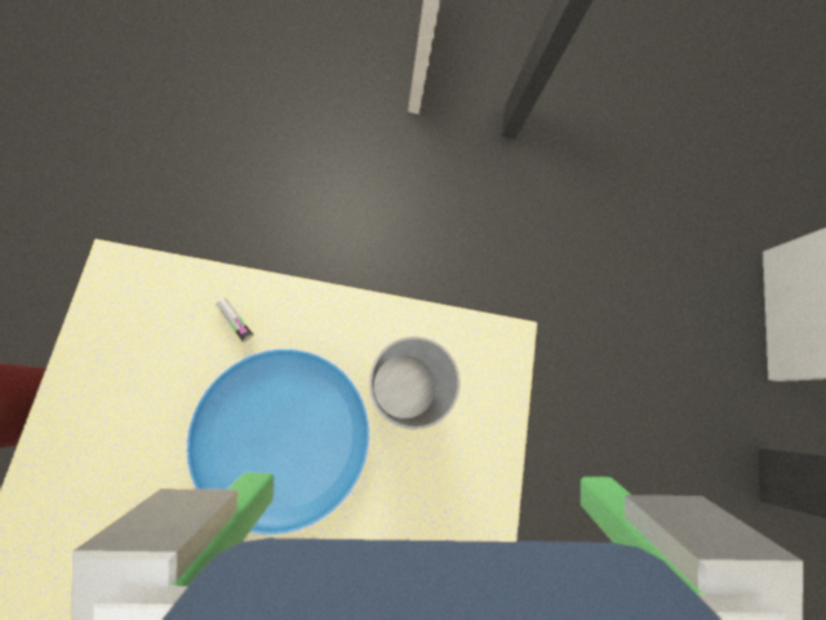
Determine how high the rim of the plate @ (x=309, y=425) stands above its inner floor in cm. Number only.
1.5
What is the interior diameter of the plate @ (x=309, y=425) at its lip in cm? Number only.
16.9
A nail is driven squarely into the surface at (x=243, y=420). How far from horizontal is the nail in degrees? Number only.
90
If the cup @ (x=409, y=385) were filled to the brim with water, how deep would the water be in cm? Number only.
9.5
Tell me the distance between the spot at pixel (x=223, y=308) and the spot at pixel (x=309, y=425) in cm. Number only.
15.2
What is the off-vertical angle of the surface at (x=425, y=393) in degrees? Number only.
89
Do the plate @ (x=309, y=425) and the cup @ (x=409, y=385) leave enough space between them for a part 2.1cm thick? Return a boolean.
False
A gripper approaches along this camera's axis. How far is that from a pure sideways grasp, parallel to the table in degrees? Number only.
76
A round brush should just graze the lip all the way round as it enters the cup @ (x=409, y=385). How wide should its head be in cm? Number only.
7.3
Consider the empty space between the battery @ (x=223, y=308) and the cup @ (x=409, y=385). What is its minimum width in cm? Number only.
13.4
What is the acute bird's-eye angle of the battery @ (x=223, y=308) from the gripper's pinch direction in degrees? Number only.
50
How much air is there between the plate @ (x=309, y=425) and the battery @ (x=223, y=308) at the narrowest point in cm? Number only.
2.0
